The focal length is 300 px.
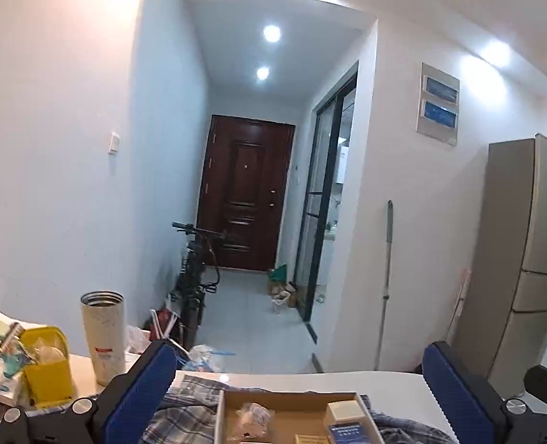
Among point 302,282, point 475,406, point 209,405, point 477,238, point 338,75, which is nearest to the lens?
point 475,406

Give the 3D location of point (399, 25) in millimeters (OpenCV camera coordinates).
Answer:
(778, -1339, 1519)

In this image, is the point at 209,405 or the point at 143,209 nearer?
the point at 209,405

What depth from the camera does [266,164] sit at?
422.0cm

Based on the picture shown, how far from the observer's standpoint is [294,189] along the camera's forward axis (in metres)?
3.816

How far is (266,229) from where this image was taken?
429.5 centimetres

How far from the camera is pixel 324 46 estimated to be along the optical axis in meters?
2.134

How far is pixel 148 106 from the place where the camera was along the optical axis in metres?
1.549

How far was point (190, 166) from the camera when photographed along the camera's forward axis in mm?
3211

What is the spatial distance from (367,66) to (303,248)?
6.459 feet

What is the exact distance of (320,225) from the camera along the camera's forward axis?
8.679 ft

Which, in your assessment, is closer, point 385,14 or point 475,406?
point 475,406

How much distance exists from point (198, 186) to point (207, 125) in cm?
86.3

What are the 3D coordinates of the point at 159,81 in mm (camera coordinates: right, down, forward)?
(-717, -887, 1603)

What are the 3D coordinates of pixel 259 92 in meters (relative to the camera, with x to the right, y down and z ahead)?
(-0.208, -1.731, 3.686)

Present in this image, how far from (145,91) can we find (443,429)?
1.851 metres

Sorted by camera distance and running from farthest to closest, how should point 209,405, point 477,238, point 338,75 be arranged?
point 338,75
point 477,238
point 209,405

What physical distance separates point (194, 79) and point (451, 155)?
227.3 centimetres

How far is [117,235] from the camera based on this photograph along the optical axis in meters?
1.404

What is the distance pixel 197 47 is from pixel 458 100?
2151 mm

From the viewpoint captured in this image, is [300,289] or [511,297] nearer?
[511,297]

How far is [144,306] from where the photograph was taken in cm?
192.5

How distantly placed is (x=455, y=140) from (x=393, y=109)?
1.579 feet
